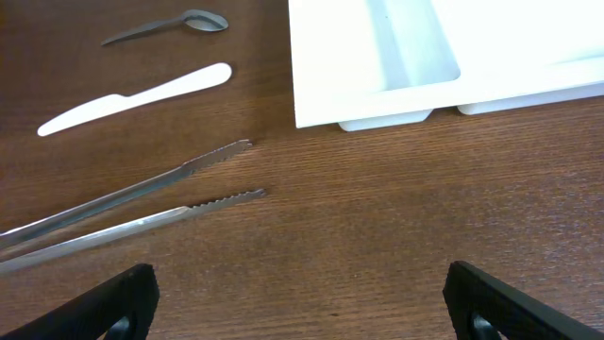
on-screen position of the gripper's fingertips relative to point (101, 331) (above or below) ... above
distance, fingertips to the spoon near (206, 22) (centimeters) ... 27.5
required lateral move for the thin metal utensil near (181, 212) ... left
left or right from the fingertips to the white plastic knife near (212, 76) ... left
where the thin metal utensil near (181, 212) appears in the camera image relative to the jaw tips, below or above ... above
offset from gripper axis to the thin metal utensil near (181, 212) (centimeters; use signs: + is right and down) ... -8.0, 4.2
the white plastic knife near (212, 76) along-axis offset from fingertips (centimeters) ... 19.3
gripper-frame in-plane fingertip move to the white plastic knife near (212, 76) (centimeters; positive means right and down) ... -7.5, -3.1
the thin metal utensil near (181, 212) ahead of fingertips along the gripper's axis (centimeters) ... 9.9
